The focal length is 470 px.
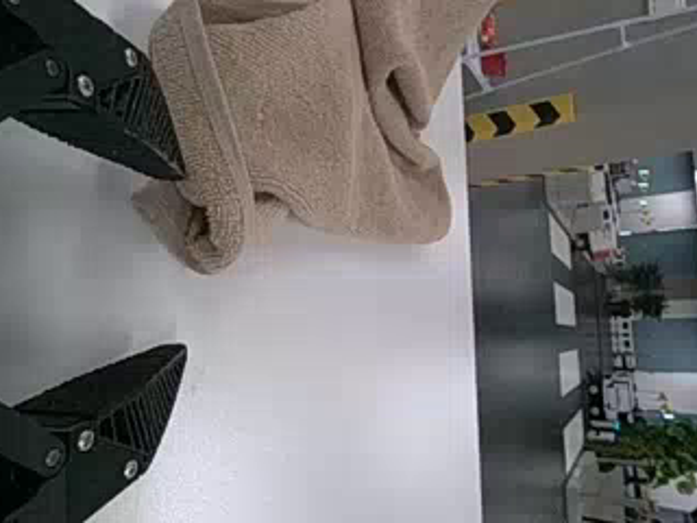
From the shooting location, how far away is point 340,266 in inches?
13.32

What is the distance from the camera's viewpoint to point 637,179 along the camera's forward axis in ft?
34.94

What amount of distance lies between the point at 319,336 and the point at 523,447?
170.55 inches

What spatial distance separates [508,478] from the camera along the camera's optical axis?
11.726 feet

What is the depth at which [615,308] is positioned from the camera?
39.133 ft

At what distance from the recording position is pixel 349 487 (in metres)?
0.32

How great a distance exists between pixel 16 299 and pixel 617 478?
9221 mm

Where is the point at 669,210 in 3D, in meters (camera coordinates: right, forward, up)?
(7.571, 10.906, 1.208)

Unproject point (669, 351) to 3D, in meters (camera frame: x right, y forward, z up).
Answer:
(7.666, 11.052, -2.159)

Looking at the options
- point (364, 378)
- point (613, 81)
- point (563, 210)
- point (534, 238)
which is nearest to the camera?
point (364, 378)

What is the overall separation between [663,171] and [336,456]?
42.810 ft

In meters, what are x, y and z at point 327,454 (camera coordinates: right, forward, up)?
(-0.013, 0.305, -0.124)

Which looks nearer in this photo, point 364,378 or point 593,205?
point 364,378

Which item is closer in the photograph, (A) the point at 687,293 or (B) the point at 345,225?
(B) the point at 345,225

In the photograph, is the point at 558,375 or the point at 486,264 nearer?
the point at 486,264

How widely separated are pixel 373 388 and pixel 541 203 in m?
6.11

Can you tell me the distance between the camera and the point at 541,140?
224.2 centimetres

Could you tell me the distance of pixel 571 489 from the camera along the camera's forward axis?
5.53 meters

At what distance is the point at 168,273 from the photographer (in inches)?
8.87

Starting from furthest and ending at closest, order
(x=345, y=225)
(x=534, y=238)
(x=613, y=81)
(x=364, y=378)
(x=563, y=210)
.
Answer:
(x=563, y=210) → (x=534, y=238) → (x=613, y=81) → (x=364, y=378) → (x=345, y=225)

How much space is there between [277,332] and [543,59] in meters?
2.18

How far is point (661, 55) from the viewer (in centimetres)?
179.0

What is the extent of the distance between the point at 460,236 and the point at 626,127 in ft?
6.53
